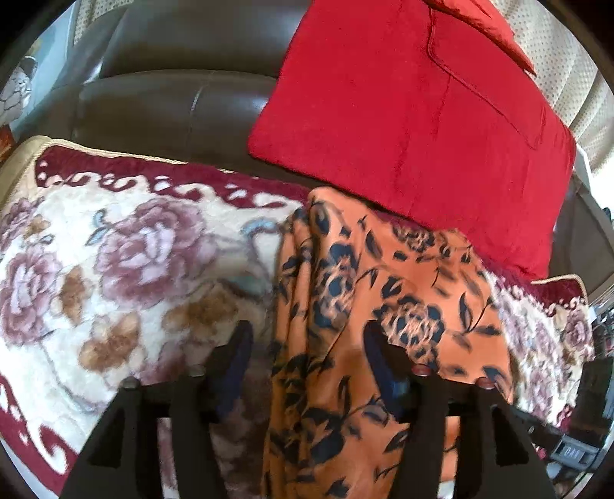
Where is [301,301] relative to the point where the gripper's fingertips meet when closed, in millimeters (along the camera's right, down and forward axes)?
(-3, -9, 31)

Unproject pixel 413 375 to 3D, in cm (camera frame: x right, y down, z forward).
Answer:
(3.9, 4.0, 7.2)

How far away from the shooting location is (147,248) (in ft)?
0.632

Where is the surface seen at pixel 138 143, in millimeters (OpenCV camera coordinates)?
(-276, -199, 277)

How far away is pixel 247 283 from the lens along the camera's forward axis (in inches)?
7.54

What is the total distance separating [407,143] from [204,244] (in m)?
0.338

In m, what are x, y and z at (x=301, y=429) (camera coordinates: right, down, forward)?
(-0.003, 0.096, 0.113)

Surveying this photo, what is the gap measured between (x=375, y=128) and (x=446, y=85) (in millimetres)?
192

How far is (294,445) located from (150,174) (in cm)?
34.3

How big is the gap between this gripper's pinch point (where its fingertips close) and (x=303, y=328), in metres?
0.023

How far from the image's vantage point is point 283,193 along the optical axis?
0.291m

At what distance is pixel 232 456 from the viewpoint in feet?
0.368

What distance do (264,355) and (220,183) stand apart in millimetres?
220

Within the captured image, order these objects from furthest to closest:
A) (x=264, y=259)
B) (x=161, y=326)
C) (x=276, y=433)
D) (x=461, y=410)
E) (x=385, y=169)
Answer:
(x=385, y=169) → (x=264, y=259) → (x=161, y=326) → (x=276, y=433) → (x=461, y=410)

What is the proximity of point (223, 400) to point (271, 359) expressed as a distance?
0.095 metres

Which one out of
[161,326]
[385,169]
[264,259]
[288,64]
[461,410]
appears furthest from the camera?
[385,169]

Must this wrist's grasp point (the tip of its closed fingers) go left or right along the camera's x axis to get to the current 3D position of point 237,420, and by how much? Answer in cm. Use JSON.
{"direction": "left", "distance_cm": 4.6}

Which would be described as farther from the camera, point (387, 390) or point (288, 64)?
point (288, 64)

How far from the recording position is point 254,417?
0.435 feet

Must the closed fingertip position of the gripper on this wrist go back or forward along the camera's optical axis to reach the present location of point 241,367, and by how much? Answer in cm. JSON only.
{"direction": "back", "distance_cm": 4.2}

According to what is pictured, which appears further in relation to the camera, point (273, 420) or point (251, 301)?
point (251, 301)

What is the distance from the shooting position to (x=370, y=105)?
11.64 inches

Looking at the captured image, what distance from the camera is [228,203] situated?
25.2cm

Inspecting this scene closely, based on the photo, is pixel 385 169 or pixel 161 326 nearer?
pixel 161 326

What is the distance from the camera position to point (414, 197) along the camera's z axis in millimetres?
364

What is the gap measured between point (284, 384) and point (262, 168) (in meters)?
0.289

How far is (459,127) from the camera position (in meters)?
0.313
